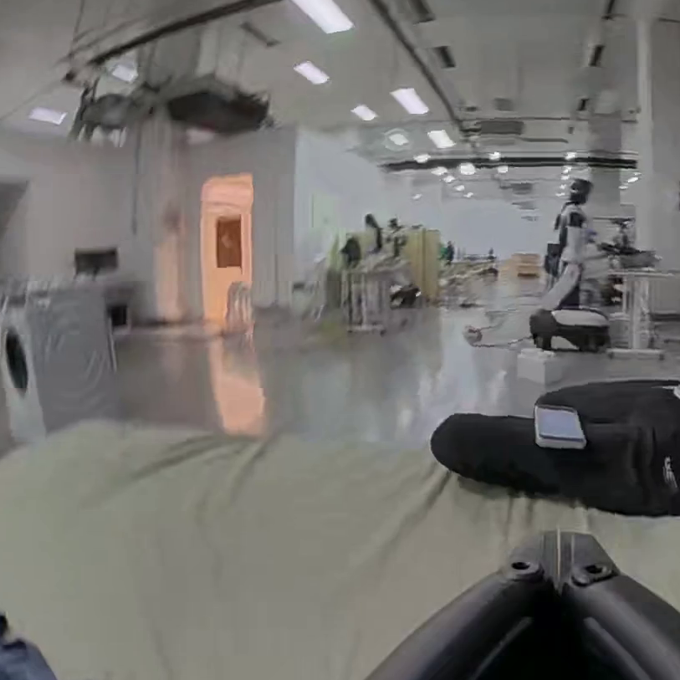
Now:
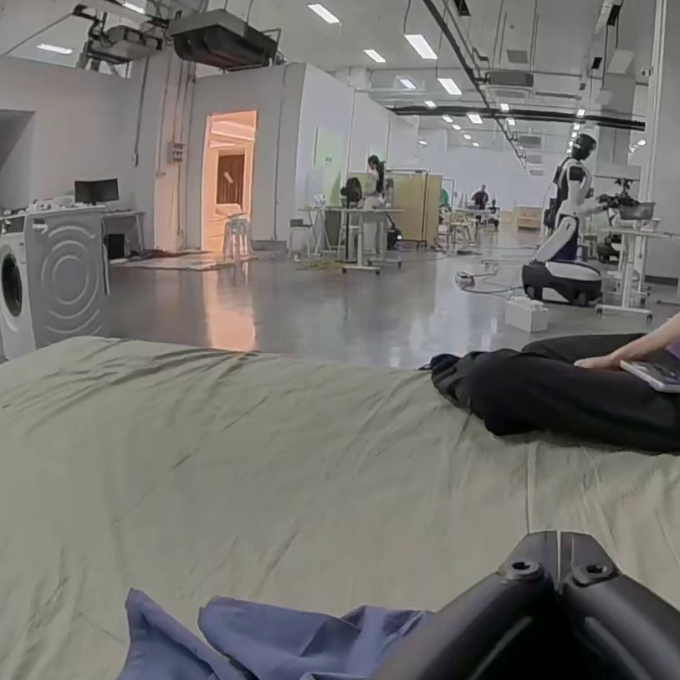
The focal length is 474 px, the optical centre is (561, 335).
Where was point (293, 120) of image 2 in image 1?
[288, 182]
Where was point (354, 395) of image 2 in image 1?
[389, 479]
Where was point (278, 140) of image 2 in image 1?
[274, 203]
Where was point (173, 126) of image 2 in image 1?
[169, 193]
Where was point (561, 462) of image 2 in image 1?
[618, 537]
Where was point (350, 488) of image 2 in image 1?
[406, 589]
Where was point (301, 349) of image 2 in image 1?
[311, 416]
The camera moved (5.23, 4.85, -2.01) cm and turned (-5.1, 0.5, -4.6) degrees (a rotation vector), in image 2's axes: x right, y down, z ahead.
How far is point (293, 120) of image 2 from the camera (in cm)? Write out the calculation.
Same point in image 1: (288, 182)
Lens distortion: too large to triangulate
Depth ≈ 549.3 cm
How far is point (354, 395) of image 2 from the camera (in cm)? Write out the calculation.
Same point in image 1: (389, 479)
Lens distortion: too large to triangulate
Depth ≈ 80.9 cm
